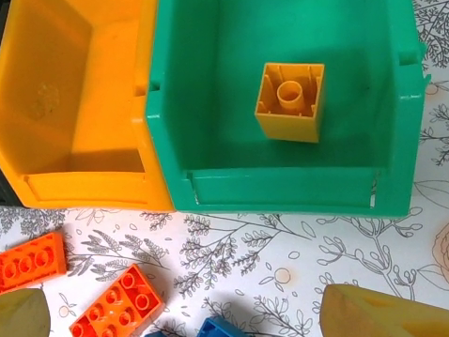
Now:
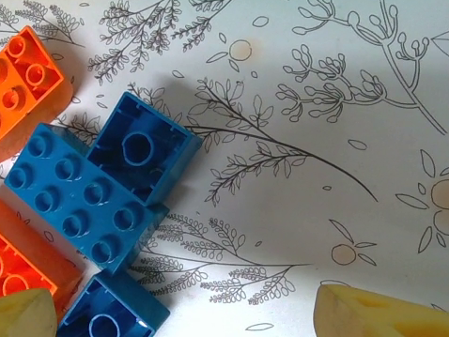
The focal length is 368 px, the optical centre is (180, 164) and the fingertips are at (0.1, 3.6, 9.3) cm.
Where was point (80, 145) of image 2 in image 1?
out of view
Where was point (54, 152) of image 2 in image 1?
out of view
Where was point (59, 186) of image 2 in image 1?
out of view
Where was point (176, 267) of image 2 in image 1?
out of view
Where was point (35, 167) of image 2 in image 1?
out of view
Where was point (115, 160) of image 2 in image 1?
out of view
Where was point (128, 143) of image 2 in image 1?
out of view
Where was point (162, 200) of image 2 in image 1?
out of view
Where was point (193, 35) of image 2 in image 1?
[247, 263]
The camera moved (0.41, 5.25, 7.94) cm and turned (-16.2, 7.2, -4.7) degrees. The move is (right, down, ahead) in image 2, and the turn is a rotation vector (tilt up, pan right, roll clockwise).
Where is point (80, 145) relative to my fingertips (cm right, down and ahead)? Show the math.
In image 1: out of view, so can't triangulate
Estimated depth ≈ 16.0 cm
Right of the camera = (x - centre x) × depth / focal length = (80 - 180) × 16.0 / 368 = -4.3 cm
Down from the camera = (y - centre y) × depth / focal length = (145 - 164) × 16.0 / 368 = -0.8 cm
From the fingertips = (right, down, depth) - fingertips = (-4.3, -0.8, 16.0) - (0.1, 3.6, 9.3) = (-4.4, -4.4, 6.7) cm
Between the fingers? no
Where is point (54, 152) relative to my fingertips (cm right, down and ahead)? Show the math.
In image 1: out of view, so can't triangulate
Estimated depth ≈ 15.1 cm
Right of the camera = (x - centre x) × depth / focal length = (54 - 180) × 15.1 / 368 = -5.2 cm
Down from the camera = (y - centre y) × depth / focal length = (152 - 164) × 15.1 / 368 = -0.5 cm
From the fingertips = (right, down, depth) - fingertips = (-5.2, -0.5, 15.1) - (0.1, 3.6, 9.3) = (-5.3, -4.1, 5.8) cm
Between the fingers? no
